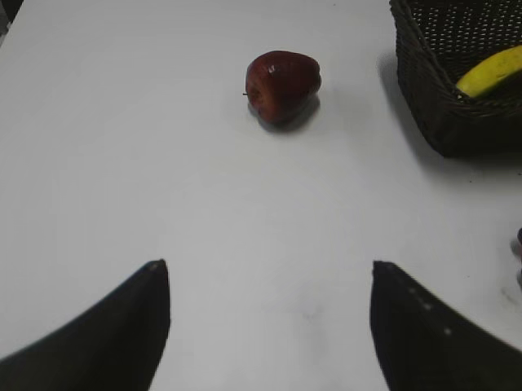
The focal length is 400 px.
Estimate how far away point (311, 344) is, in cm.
32.6
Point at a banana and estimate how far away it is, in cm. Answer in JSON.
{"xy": [491, 72], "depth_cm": 42.8}
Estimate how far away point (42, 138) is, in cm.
44.5
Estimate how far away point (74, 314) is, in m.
0.34
